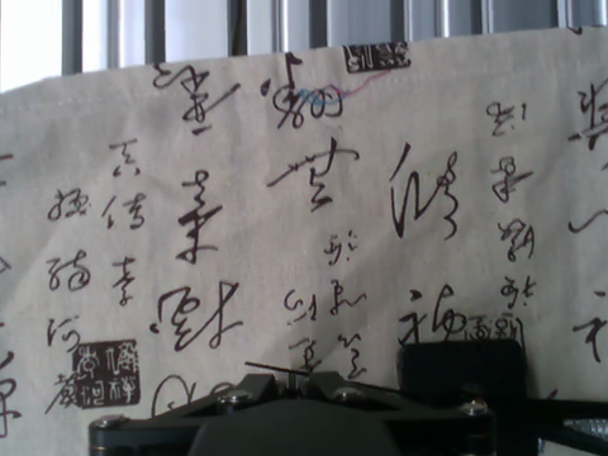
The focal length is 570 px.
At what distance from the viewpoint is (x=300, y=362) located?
24.4cm

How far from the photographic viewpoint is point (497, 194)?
24.5 cm

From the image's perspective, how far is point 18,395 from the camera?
23.9cm

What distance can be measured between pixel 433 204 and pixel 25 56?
0.653 feet

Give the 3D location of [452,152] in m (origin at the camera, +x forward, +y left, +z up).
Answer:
(0.245, -0.064, 0.032)

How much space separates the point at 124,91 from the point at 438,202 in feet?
0.464

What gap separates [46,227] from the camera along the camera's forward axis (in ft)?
0.795

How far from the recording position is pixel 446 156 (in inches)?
9.64

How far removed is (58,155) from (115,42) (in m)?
0.065

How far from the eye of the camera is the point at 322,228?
24.2 cm

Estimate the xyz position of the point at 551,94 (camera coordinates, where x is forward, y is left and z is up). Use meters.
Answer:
(0.246, -0.106, 0.057)

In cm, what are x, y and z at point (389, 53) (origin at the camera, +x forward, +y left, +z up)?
(24.6, -3.7, 7.5)

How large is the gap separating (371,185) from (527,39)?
0.092 m

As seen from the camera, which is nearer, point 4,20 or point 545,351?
point 545,351

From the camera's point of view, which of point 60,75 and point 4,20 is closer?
point 60,75

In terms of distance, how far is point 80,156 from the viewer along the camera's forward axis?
0.243 meters

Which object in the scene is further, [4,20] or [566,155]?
[4,20]

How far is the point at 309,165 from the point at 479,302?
9.3 cm

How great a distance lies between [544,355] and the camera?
0.800ft

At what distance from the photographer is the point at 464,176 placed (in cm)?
24.5

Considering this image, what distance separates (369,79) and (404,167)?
0.041m
